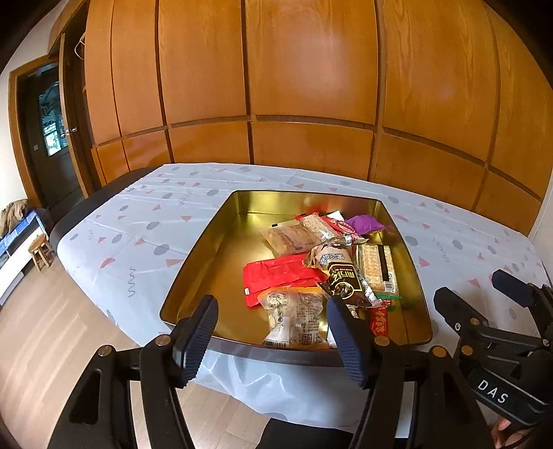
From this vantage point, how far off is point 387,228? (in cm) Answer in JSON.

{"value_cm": 30.6}

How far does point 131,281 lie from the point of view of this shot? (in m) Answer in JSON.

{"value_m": 0.285}

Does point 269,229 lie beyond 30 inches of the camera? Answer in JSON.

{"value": false}

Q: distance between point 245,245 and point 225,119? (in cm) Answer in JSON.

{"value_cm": 50.1}

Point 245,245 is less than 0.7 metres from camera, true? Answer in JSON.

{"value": true}

